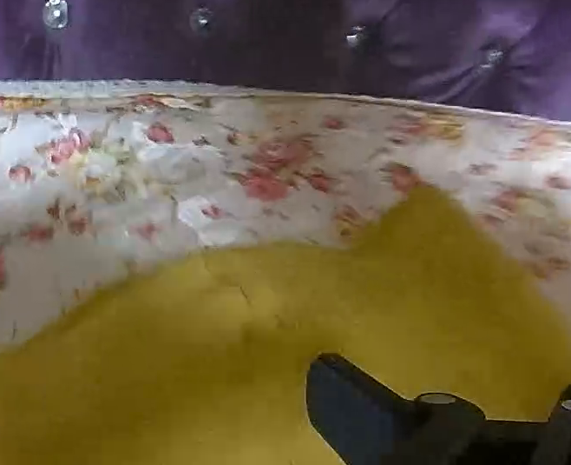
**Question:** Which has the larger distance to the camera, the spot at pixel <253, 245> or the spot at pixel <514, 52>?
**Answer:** spot at pixel <514, 52>

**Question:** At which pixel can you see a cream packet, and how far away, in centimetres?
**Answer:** No cream packet in this image

